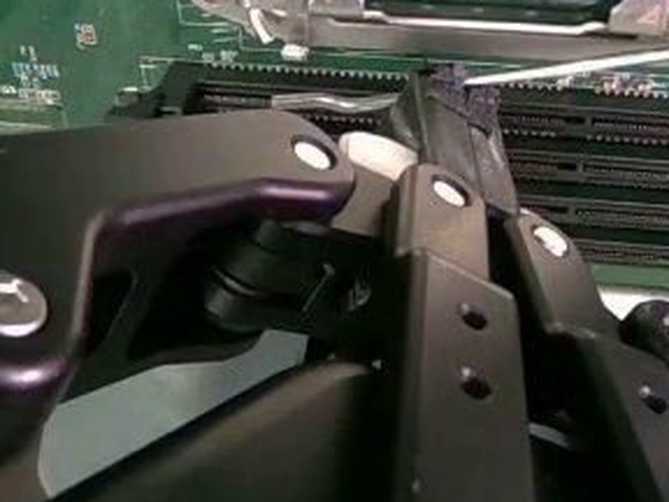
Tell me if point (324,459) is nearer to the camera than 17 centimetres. Yep.
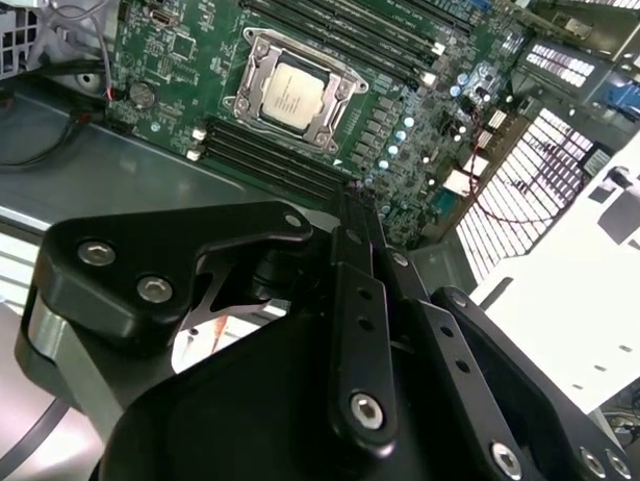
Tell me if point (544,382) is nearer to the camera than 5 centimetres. Nope.
